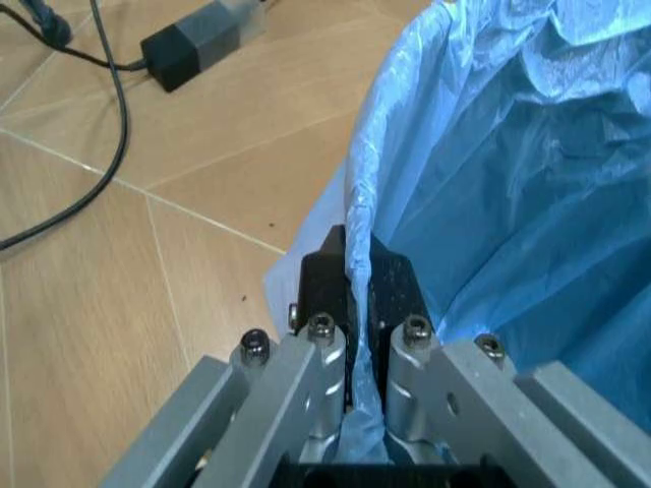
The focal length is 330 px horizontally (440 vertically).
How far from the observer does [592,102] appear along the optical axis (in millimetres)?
160

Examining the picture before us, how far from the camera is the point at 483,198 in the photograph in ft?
0.657

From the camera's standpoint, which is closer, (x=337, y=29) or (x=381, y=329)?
(x=381, y=329)

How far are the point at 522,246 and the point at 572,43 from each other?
95mm

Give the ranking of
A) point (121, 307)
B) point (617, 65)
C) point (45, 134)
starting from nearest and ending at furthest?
point (617, 65) < point (121, 307) < point (45, 134)

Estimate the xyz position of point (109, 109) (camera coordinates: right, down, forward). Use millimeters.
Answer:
(-271, -128, 408)

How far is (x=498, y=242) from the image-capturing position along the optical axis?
21.5cm

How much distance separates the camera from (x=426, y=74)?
13.3 centimetres

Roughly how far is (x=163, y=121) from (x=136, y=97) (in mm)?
49

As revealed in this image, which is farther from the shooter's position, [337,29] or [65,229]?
[337,29]

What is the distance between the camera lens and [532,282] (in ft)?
0.720

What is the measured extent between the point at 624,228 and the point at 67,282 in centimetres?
44.4

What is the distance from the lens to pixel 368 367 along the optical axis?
99mm

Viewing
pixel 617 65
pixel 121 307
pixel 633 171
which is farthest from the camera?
pixel 121 307

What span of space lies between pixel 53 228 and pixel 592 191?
0.459m

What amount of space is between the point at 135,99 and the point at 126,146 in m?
0.061

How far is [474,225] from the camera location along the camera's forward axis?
211mm

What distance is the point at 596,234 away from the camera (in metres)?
0.192

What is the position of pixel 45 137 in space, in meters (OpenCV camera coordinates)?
(-0.328, -0.094, 0.380)

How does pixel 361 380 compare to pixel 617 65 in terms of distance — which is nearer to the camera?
pixel 361 380

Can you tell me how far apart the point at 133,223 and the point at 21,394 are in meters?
0.146

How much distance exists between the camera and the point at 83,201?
1.152 ft

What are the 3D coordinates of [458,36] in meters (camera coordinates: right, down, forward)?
(0.054, -0.064, 0.133)
